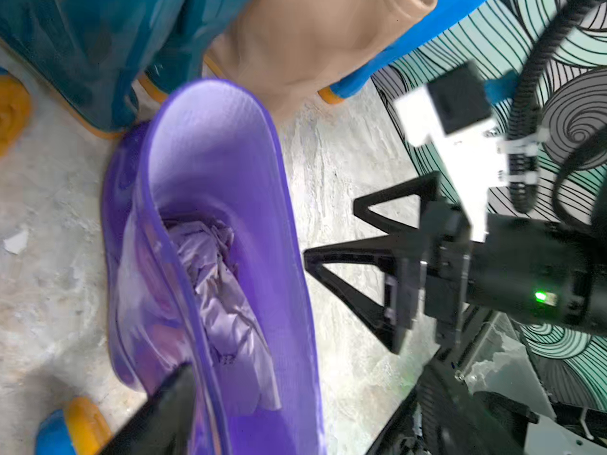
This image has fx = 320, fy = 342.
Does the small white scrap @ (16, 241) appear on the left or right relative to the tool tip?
Left.
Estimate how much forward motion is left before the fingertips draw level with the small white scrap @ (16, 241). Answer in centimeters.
About 17.3 centimeters.
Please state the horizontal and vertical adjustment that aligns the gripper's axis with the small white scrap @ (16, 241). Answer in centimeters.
Left by 25.8 centimeters, down by 7.9 centimeters.
